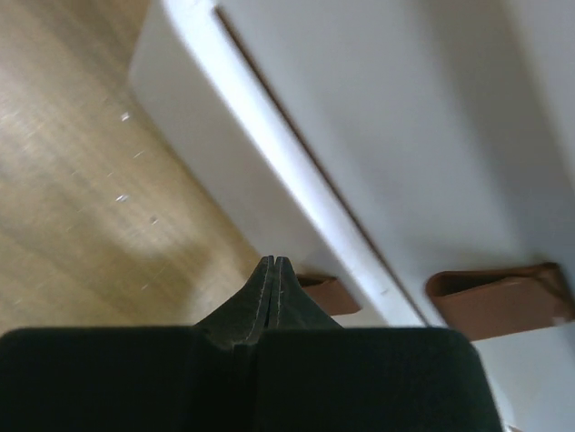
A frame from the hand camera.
In this image, the point at (25, 67) is behind the point at (424, 123) by roughly 6.2 cm.
Measured from the camera, the point at (398, 34) is 7.6 cm away.
Along the camera's viewing axis, the point at (118, 270) is 16.3 cm out.
In the comparison between the point at (117, 216) and the point at (337, 377), the closer to the camera is the point at (337, 377).
